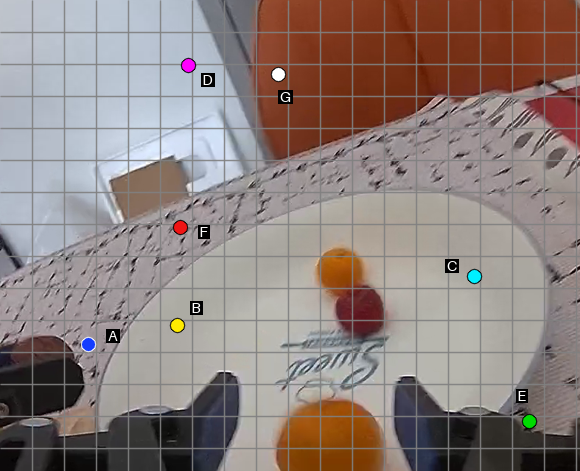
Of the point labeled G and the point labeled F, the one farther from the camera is the point labeled G.
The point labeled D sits 163.3 centimeters from the camera.
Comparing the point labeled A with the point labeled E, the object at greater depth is the point labeled A.
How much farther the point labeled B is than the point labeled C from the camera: 4.7 centimeters.
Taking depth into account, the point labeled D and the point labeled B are 148.4 centimeters apart.
